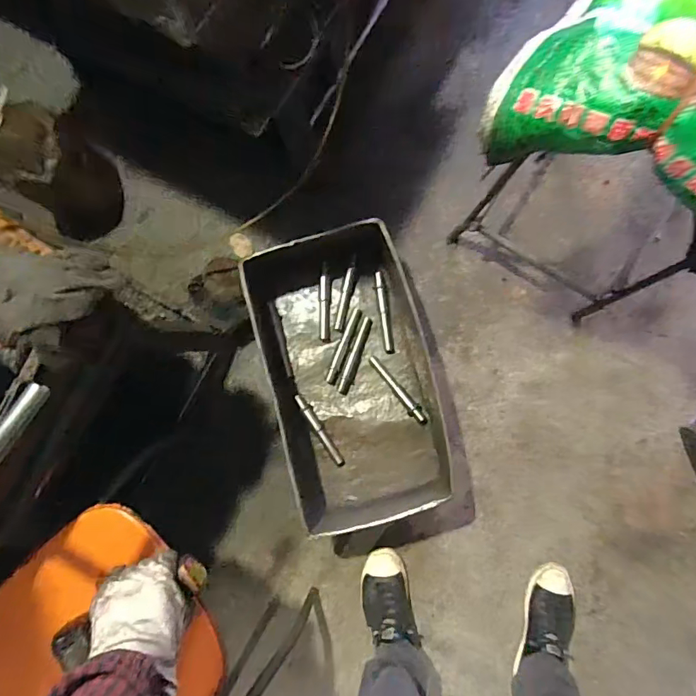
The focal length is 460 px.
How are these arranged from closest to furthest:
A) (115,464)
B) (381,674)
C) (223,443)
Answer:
(381,674) < (115,464) < (223,443)

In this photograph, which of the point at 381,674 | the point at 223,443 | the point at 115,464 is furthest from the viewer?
the point at 223,443

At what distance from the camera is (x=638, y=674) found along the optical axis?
41.22 inches

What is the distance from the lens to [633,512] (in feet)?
3.526

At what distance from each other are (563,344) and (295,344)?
0.632m

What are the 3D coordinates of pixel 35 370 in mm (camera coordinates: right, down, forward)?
(-365, 26, 541)

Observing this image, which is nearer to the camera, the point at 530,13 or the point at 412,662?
the point at 412,662

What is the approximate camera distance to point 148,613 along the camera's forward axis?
546 mm

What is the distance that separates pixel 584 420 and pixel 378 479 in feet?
1.636

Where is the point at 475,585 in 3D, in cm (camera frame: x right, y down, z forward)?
(29.5, 54.9, 107.1)

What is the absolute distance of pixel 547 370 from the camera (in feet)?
3.590

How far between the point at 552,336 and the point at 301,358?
23.49 inches

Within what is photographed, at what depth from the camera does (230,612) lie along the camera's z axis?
1.076 metres

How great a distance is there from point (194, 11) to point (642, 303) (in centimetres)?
105.3

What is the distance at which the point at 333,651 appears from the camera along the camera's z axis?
1073mm

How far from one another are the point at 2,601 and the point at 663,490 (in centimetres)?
131.0

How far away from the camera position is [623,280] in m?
0.846

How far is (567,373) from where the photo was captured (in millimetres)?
1087

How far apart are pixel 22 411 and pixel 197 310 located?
629 millimetres

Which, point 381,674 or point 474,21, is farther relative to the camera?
point 474,21

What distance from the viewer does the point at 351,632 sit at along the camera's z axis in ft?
3.531

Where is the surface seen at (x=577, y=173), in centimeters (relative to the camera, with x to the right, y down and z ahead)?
(54.4, -41.2, 110.0)
